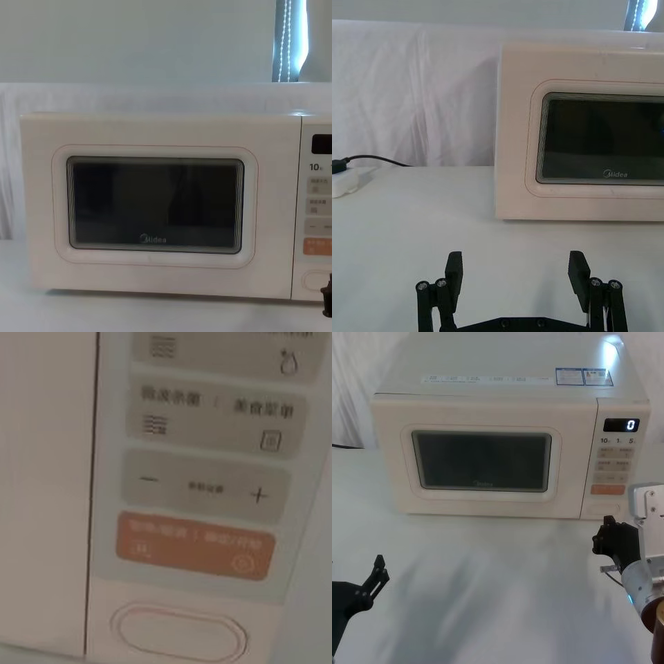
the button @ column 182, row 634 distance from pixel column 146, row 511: 6.3 cm
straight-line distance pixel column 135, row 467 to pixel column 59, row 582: 6.6 cm
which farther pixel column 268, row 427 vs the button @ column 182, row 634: the button @ column 182, row 634
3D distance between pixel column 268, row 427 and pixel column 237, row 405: 1.3 cm
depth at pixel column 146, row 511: 20.1 cm
